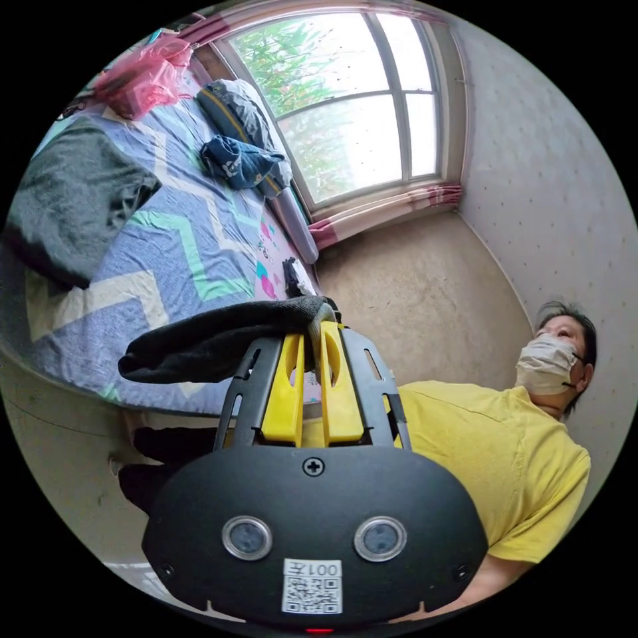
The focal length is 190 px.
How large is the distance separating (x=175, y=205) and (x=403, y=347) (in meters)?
2.602

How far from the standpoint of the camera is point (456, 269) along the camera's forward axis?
2461 millimetres

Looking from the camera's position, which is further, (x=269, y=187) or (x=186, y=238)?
(x=269, y=187)

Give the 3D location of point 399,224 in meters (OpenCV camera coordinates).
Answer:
(1.445, -1.818, 2.974)

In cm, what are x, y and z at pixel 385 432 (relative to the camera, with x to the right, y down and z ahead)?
(2.5, 4.1, 6.1)

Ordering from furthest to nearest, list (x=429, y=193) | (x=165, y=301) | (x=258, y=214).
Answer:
1. (x=429, y=193)
2. (x=258, y=214)
3. (x=165, y=301)

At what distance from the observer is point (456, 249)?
8.369 feet

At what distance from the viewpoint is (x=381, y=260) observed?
9.332 feet

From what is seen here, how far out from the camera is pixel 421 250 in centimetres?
272.9

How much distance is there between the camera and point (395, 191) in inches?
96.28

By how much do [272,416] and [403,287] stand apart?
2.906 m

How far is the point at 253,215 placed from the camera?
1220 millimetres

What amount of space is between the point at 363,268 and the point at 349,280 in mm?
319

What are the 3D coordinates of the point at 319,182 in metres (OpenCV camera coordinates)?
(-0.003, -2.139, 2.370)

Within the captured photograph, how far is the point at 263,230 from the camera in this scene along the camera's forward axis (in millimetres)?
1359

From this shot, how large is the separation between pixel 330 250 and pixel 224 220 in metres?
2.489

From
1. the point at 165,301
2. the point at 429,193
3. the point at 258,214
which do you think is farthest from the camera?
the point at 429,193

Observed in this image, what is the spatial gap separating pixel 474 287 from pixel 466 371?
130.8cm

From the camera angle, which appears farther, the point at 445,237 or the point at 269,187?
the point at 445,237

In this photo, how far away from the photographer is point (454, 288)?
7.856 ft

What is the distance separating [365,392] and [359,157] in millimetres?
3238

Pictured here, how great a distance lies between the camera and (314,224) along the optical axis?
264.7cm

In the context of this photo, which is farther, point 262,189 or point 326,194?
point 326,194
